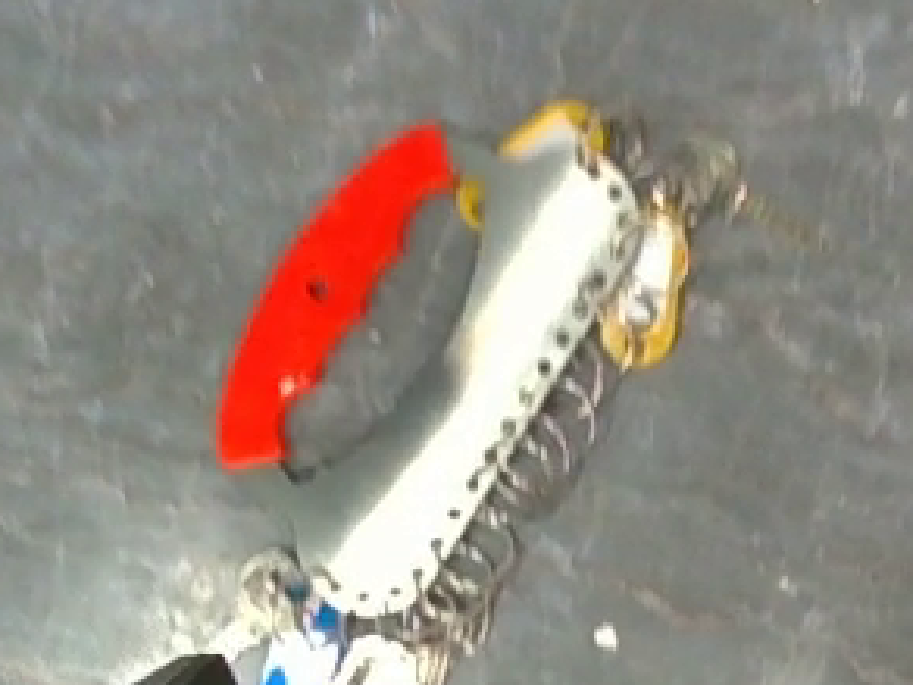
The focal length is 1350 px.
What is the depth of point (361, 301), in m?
0.40
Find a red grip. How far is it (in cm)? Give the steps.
Position in the image: (336, 261)
Opposite edges: (219, 459), (428, 125)
Size in the image = sqrt((428 - 219)**2 + (459 - 125)**2) = 394 px
Physical size ~ 11.6 cm
Distance = focal length * physical size / size in the image = 1350 * 11.6 / 394 = 39.7 cm
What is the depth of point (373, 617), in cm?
39.8
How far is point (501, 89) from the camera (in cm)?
40.2
